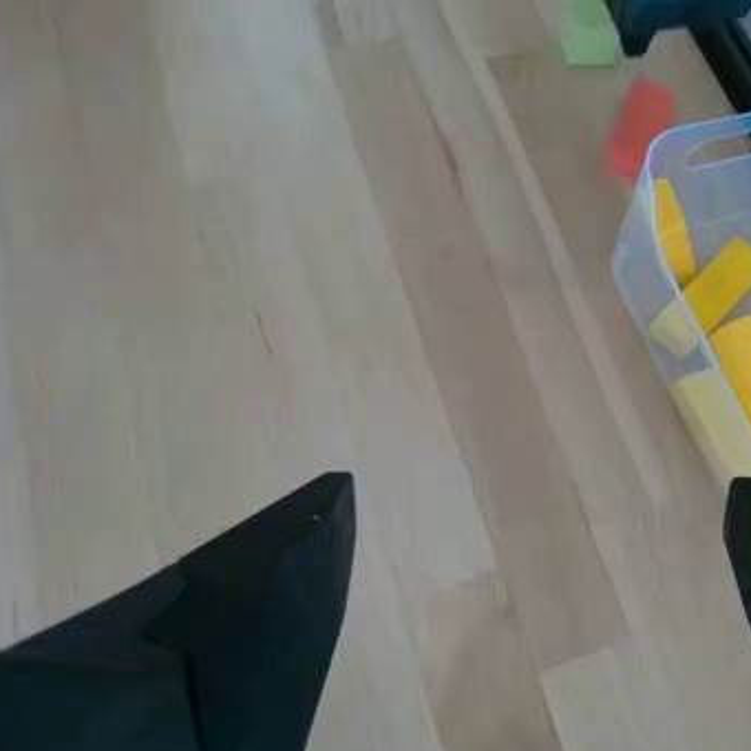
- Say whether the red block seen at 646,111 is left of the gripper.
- No
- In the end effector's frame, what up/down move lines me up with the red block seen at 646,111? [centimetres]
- 6.7 cm up.
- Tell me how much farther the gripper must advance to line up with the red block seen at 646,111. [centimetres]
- 37.1 cm forward.
